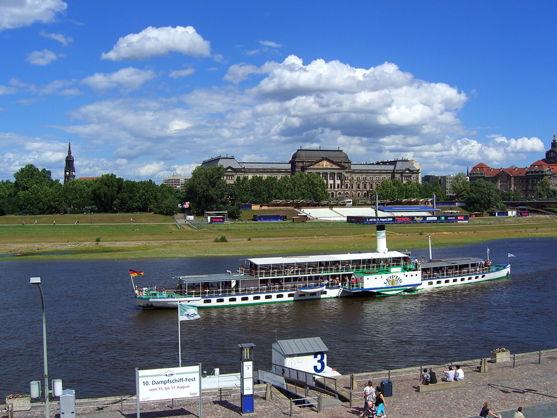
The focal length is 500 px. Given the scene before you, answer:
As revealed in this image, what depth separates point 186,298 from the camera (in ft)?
168

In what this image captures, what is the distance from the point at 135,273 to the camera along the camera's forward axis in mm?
48406

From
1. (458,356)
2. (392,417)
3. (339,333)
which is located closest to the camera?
(392,417)

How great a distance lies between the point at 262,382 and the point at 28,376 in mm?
16371

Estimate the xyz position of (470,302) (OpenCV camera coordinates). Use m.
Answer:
(21.06, 10.21, 54.50)

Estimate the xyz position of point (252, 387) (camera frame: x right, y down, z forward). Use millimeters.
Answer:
(-1183, 8130, 22750)

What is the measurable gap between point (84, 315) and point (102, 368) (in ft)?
49.0

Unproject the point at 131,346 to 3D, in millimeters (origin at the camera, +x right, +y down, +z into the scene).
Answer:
(-11439, 10701, 38812)

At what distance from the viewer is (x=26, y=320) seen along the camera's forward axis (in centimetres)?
4591

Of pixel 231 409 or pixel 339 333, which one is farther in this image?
pixel 339 333

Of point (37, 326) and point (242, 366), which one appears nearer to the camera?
point (242, 366)

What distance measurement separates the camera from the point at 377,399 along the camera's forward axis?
22.4 meters

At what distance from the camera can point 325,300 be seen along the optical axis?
186ft

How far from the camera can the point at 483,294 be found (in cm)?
5872

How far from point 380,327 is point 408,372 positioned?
1557 centimetres

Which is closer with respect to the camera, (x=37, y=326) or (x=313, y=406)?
(x=313, y=406)

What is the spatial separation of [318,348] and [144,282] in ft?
135

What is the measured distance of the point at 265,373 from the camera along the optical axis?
2714 centimetres

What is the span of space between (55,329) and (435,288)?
44.1m

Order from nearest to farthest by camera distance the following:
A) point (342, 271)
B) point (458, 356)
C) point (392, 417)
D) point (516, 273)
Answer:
point (392, 417)
point (458, 356)
point (342, 271)
point (516, 273)

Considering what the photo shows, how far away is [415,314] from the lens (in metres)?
49.5

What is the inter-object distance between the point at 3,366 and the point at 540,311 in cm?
4643

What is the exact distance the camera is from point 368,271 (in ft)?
197
